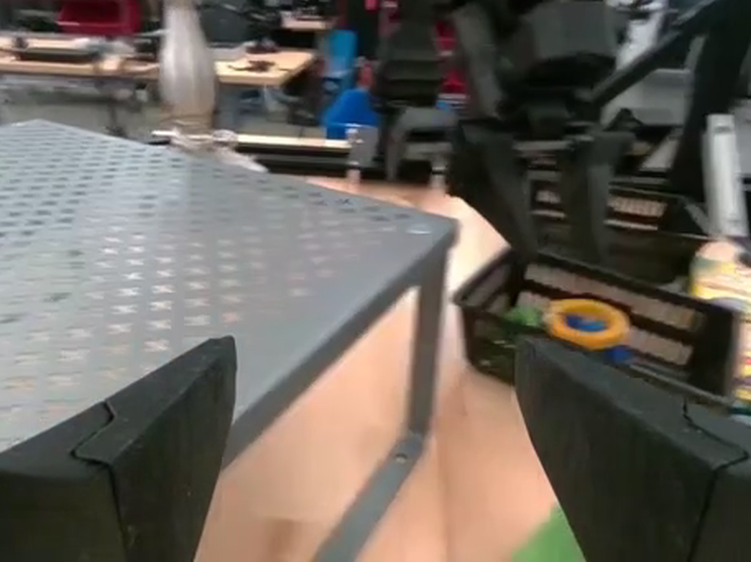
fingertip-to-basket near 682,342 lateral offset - Right by 23 cm.
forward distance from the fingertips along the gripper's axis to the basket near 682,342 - 22 cm.
